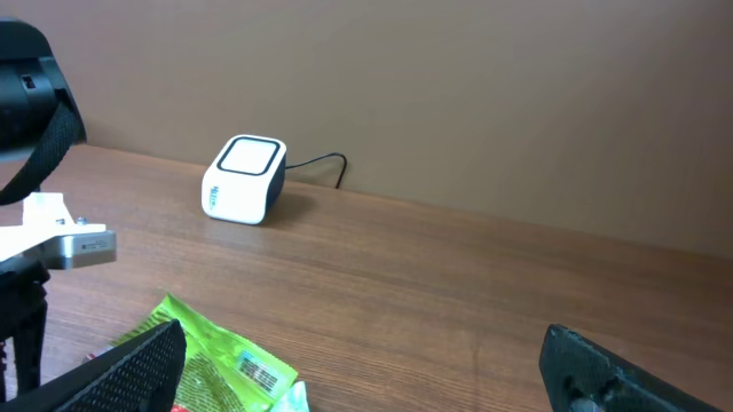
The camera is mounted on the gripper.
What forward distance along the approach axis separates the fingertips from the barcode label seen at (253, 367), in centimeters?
12.0 cm
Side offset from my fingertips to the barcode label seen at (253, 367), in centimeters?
7.9 cm left
